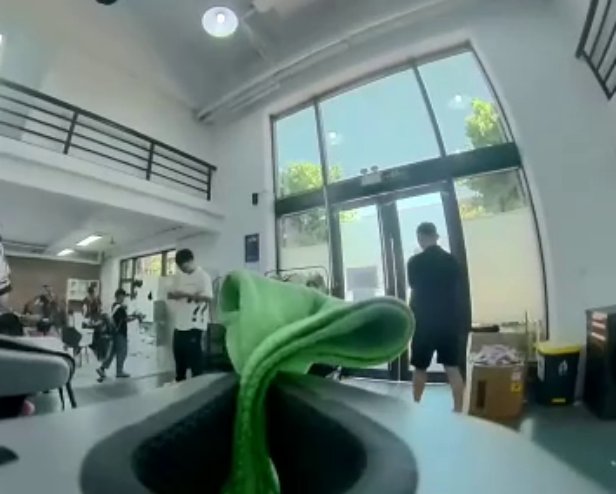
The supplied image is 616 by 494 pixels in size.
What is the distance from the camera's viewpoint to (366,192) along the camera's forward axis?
348.7cm

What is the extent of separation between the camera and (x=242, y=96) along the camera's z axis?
3.948m

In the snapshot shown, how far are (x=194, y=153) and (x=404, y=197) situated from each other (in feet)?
11.215

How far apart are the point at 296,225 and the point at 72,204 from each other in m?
3.111

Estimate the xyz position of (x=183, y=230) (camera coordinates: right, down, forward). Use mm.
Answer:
(-2272, -307, 4445)

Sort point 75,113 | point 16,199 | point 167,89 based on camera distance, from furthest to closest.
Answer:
point 167,89 > point 75,113 > point 16,199

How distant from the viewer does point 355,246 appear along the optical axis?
353.5 centimetres

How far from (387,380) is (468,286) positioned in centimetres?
146.6

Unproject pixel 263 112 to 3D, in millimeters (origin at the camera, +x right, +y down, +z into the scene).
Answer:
(-696, -2311, 4140)

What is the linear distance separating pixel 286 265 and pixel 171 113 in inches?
127.55

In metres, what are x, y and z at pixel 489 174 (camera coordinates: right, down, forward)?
(2.169, -0.827, 2.847)

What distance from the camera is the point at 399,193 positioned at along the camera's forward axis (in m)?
3.338

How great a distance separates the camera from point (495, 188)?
2.809 m

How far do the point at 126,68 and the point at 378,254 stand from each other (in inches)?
188.22

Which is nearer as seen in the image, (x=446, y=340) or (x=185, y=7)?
(x=446, y=340)

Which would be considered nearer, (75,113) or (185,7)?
(75,113)

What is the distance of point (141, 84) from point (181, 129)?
1039 mm

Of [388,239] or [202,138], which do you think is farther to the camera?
[202,138]

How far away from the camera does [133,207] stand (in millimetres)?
2803

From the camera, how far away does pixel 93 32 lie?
2.396m

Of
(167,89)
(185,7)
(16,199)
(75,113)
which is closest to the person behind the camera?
(16,199)

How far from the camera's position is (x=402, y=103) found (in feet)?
11.274

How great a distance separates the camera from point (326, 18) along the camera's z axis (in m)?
3.262
